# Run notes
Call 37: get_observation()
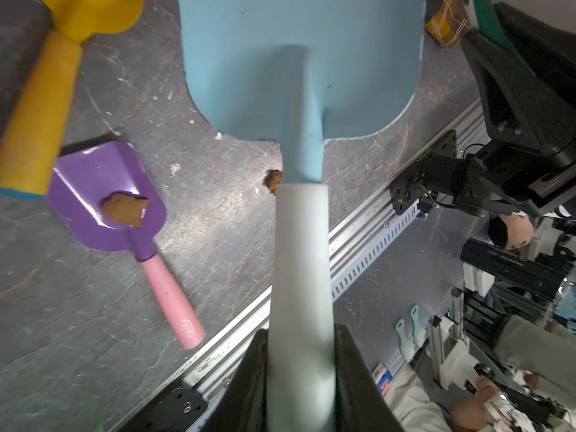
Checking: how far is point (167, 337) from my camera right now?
29.0 centimeters
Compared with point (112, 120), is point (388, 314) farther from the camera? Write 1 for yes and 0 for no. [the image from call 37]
1
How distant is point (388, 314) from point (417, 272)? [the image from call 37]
11.9 centimeters
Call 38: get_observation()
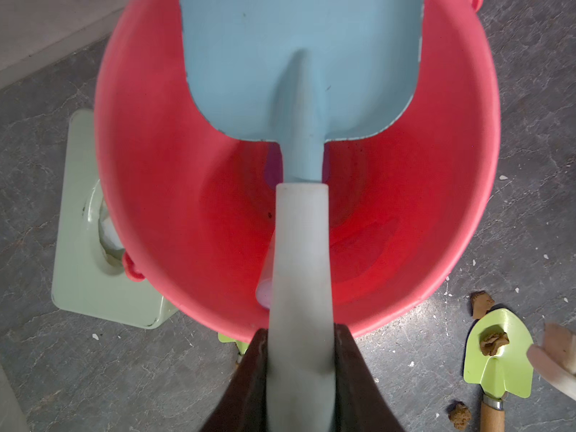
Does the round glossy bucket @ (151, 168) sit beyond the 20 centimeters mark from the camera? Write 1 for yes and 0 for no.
0
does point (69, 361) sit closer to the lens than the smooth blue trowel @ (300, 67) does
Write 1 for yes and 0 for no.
0
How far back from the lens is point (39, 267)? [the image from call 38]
35.0 centimeters
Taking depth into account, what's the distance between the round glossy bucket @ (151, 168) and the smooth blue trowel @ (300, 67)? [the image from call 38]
11.2 centimeters
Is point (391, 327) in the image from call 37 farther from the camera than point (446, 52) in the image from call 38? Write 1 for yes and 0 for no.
1
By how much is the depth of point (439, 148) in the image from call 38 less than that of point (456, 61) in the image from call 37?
27.7 centimeters
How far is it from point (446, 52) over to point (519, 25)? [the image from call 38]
26.4 centimeters
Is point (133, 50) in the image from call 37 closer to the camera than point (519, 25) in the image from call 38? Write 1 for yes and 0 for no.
1
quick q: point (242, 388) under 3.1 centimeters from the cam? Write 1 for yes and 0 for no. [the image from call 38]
0
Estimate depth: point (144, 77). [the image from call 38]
13.8 centimeters
